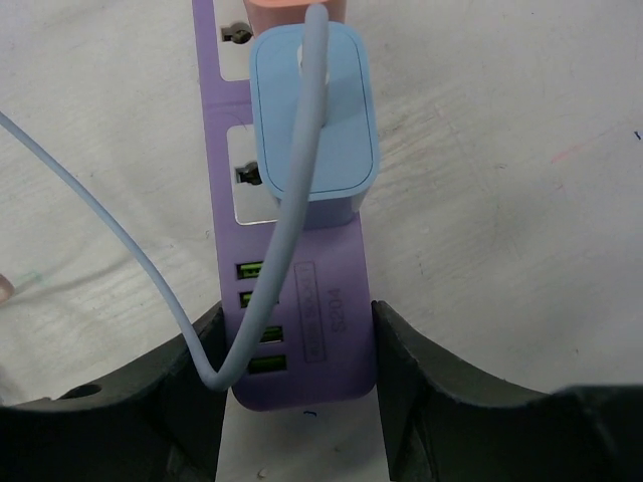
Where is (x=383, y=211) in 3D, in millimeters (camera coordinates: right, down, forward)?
(23, -13, 160)

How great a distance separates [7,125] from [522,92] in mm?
215

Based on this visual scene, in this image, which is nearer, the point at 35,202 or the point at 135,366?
the point at 135,366

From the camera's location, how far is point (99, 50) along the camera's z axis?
0.533ft

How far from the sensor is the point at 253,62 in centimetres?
8.6

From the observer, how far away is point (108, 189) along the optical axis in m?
0.159

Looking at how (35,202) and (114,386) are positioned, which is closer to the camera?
(114,386)

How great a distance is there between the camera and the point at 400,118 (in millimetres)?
163

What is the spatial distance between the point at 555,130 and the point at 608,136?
2.3 centimetres

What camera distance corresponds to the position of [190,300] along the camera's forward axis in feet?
0.515

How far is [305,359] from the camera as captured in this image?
0.125 metres

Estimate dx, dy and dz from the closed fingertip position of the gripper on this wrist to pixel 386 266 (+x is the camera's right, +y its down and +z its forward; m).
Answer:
(0.032, -0.015, 0.011)

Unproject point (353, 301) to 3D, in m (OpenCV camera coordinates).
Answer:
(0.008, 0.018, 0.125)

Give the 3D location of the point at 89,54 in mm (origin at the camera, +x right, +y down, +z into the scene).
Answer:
(-100, -80, 162)

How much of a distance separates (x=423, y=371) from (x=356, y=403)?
0.081m

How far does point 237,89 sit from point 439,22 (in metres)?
0.097

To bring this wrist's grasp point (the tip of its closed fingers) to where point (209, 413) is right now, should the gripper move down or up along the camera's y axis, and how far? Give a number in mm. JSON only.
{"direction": "down", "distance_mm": 23}

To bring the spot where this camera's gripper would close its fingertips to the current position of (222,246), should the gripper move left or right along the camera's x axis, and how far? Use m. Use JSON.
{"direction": "left", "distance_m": 0.026}

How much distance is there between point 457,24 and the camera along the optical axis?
6.52 inches

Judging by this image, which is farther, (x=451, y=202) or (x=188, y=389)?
(x=451, y=202)

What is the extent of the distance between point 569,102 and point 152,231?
18.2cm

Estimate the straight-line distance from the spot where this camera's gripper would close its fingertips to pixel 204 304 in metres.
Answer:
0.042

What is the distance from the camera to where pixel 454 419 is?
6.0cm

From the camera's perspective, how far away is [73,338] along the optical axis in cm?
15.5

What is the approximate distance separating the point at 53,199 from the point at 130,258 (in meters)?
0.040
